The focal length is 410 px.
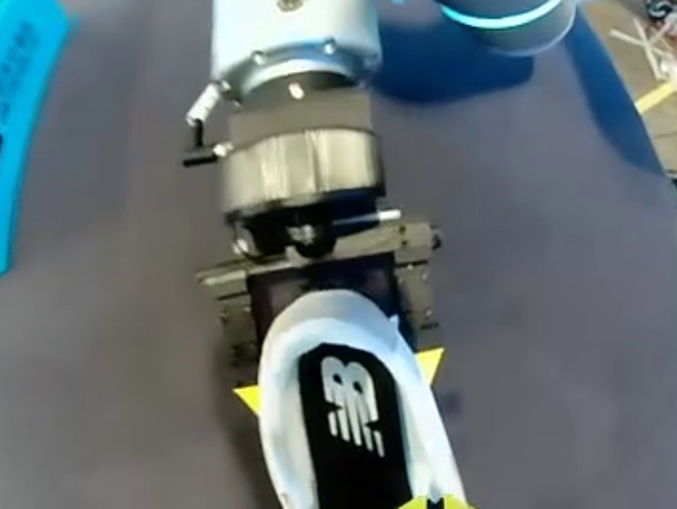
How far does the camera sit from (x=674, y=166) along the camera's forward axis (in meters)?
1.158

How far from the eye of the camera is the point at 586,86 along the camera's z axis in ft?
1.073

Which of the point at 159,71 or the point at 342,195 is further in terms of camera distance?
the point at 159,71

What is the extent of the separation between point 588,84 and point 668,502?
413mm

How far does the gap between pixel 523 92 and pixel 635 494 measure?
0.370 metres

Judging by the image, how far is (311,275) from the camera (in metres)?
0.217

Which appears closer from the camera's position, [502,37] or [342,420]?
[342,420]

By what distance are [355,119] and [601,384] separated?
256 mm

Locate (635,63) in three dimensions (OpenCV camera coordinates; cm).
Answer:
(122.4, -96.8, 131.9)

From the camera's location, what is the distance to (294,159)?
0.146m

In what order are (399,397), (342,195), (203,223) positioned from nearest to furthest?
(342,195), (399,397), (203,223)

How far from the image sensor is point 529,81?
0.327 metres

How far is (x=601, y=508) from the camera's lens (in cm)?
21.6

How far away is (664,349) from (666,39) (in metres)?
2.145

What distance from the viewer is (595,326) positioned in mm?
259

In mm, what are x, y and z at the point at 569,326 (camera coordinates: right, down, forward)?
(170, 49, 260)

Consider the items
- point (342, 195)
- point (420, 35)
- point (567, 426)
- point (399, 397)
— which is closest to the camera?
point (342, 195)

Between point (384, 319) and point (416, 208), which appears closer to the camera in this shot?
point (384, 319)

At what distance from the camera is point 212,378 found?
263mm

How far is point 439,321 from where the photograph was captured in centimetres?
26.6

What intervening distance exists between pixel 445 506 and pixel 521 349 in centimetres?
19.5

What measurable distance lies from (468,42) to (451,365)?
30.1cm

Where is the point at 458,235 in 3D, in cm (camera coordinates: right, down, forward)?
(8.6, -1.5, 28.4)
